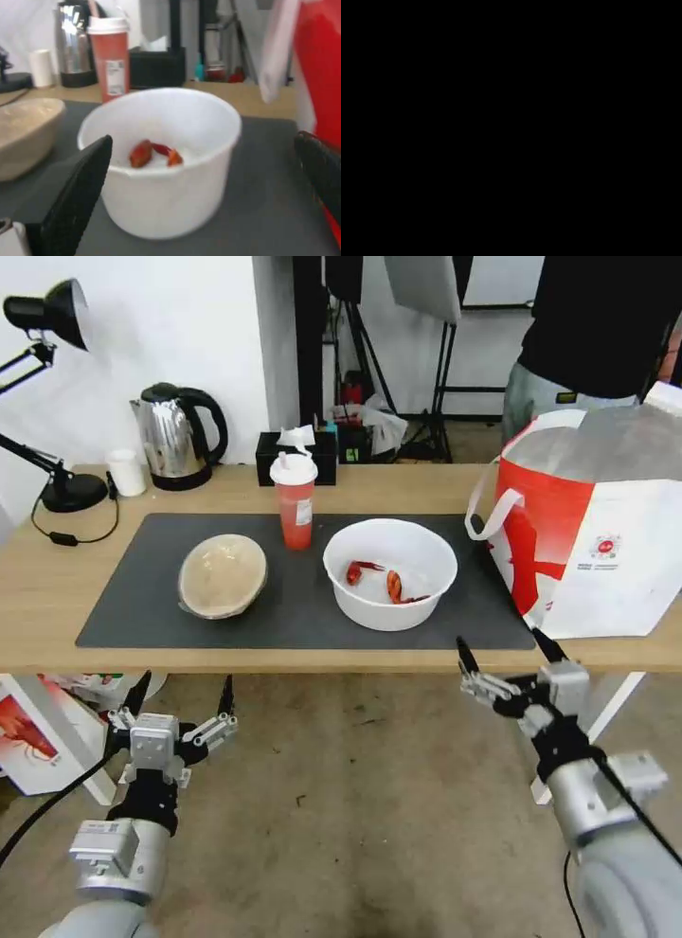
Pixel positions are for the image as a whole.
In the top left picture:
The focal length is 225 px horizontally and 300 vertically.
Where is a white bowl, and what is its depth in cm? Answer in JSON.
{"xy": [165, 191], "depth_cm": 24.3}
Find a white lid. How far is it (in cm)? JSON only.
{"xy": [108, 26], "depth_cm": 45.8}
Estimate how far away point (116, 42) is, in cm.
47.1
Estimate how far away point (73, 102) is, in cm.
70.3
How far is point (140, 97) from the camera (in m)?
0.431
